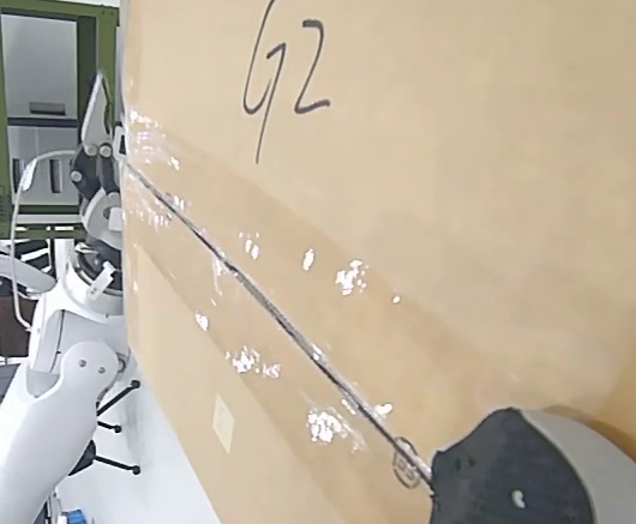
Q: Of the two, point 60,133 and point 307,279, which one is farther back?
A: Of point 60,133 and point 307,279, the one sitting further away is point 60,133.
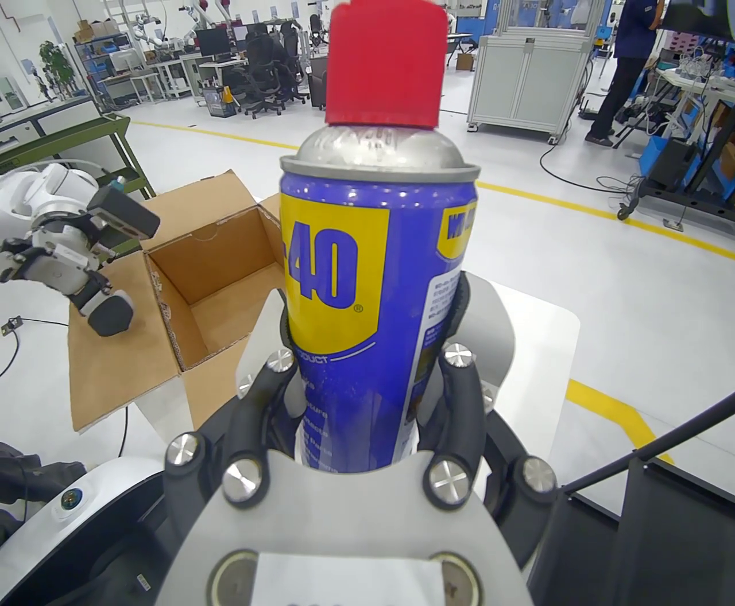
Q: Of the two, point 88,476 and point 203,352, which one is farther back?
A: Of point 88,476 and point 203,352, the one sitting further away is point 88,476.
